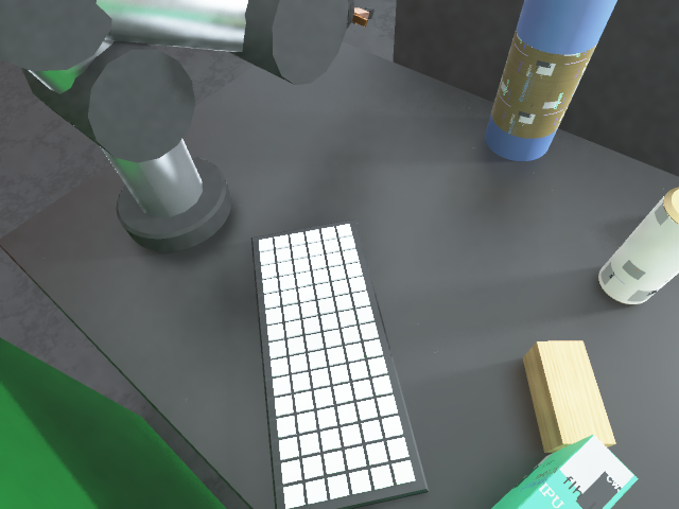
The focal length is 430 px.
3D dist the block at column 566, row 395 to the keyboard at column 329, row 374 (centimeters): 21.2
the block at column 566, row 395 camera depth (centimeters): 37.0
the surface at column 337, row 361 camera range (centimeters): 42.5
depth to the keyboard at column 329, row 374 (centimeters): 42.1
